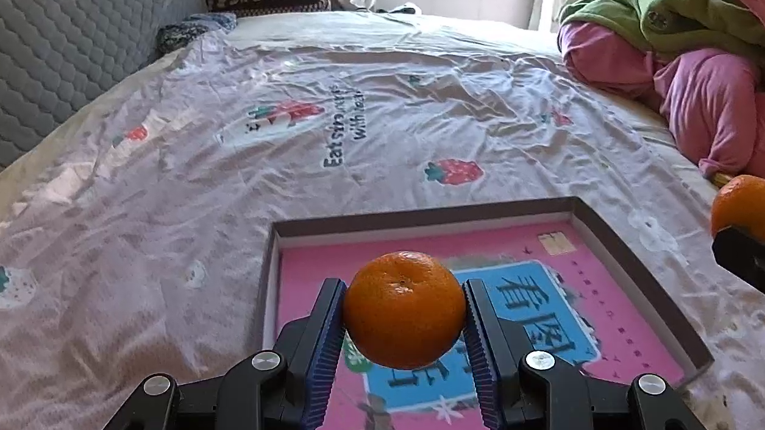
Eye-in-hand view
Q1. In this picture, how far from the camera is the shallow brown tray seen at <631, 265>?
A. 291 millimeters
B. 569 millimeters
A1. A

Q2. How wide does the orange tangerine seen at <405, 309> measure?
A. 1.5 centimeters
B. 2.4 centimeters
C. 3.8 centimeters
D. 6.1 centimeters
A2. C

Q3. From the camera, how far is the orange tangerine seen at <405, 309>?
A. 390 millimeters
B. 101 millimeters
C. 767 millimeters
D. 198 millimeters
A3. B

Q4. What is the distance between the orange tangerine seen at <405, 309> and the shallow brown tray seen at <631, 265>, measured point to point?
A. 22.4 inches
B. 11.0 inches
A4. B

